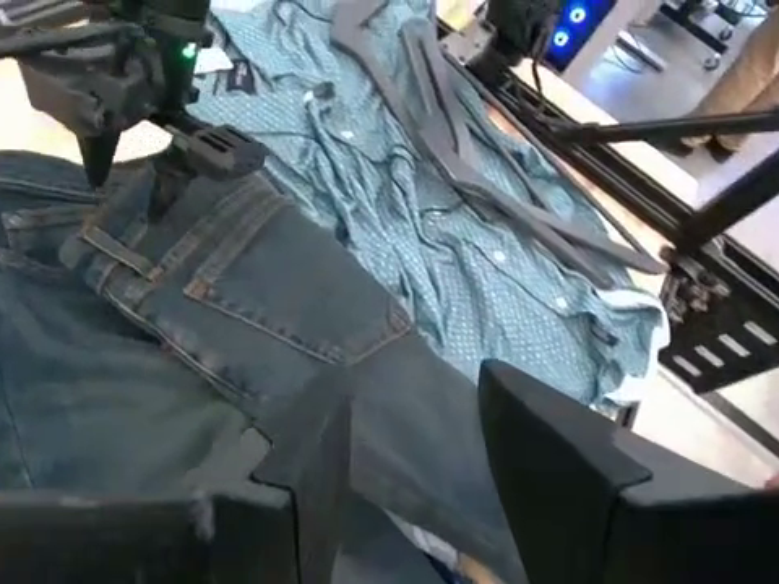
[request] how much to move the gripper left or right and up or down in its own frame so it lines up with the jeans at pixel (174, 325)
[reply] 159 millimetres to the left and 98 millimetres down
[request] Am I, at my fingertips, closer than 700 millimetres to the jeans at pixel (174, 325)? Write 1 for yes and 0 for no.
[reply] 1
